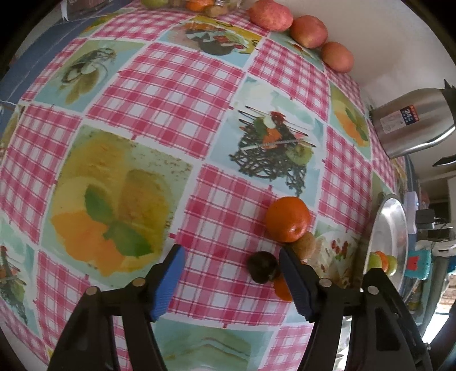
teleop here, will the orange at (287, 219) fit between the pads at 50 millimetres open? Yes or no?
yes
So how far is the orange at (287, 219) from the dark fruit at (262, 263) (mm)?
around 37 millimetres
